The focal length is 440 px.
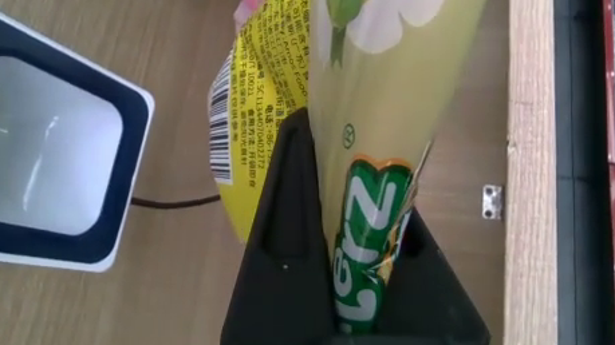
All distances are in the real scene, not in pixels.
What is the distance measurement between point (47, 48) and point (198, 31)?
18.4 cm

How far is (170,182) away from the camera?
0.305 metres

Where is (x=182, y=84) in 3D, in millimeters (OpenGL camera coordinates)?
(-92, 65, -311)

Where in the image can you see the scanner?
(16, 163)

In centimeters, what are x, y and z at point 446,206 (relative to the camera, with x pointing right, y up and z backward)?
(12.3, -3.0, -40.1)

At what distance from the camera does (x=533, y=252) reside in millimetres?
290

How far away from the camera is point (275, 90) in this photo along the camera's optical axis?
123mm

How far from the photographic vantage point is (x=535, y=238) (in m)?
0.291

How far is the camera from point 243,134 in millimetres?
132

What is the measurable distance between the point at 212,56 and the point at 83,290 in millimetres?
194

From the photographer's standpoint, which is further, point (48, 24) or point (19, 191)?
point (48, 24)

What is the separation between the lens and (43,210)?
0.509 feet

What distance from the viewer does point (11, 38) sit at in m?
0.141

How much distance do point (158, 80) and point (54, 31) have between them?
3.09 inches

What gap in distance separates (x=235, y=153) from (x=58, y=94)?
0.259 ft

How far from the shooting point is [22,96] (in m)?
0.147

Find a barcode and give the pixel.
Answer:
(220,130)

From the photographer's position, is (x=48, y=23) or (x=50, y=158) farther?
(x=48, y=23)

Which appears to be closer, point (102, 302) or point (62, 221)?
point (62, 221)
